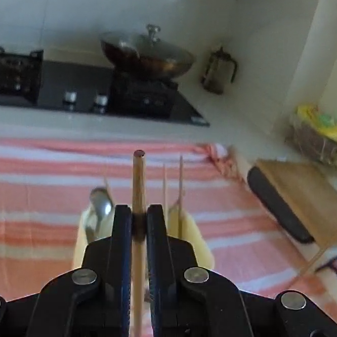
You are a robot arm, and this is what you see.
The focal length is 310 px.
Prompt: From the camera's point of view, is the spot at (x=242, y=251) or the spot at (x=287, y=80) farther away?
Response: That's the spot at (x=287, y=80).

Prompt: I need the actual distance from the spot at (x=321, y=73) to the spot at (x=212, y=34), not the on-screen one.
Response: They're about 0.527 m apart.

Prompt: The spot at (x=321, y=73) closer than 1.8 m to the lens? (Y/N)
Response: Y

